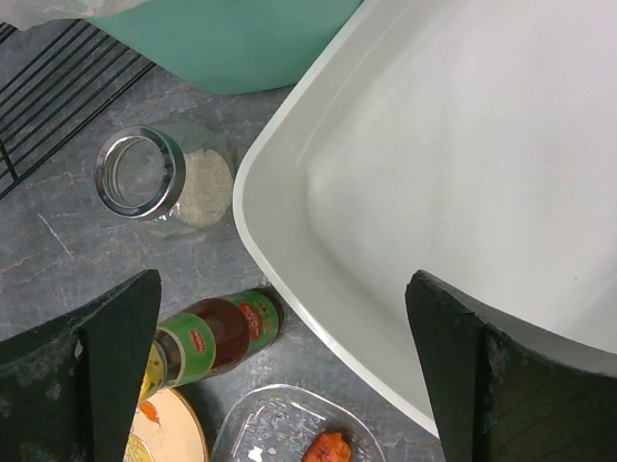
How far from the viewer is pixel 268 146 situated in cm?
31.3

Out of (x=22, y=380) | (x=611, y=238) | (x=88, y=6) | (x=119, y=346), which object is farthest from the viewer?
(x=611, y=238)

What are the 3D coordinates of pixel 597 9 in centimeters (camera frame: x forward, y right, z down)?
(33.4, 21.7, -16.6)

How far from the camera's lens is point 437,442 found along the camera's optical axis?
0.349 meters

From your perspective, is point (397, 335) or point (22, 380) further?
point (397, 335)

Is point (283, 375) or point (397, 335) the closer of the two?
point (397, 335)

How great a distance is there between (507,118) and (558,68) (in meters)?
0.052

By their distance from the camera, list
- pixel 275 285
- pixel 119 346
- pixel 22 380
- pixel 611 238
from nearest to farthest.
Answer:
pixel 22 380 < pixel 119 346 < pixel 275 285 < pixel 611 238

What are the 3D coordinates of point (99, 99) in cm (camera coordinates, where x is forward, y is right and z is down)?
(43.9, -21.7, -13.7)

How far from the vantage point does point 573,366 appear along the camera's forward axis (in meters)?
0.072

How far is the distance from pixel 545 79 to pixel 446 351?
1.004ft

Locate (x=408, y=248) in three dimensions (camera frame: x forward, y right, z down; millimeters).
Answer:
(359, 81, 14)

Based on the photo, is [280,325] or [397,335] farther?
[280,325]

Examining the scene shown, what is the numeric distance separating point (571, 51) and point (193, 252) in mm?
353

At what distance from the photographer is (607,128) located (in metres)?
0.329

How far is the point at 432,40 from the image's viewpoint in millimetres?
359

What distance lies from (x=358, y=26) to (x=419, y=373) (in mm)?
250

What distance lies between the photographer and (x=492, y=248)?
0.344 m

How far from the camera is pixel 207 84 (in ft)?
1.187

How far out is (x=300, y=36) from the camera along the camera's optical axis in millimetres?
294

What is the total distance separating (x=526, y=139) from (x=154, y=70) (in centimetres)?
34.5

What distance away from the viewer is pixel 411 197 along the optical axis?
1.182ft

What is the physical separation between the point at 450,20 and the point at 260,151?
0.195 meters
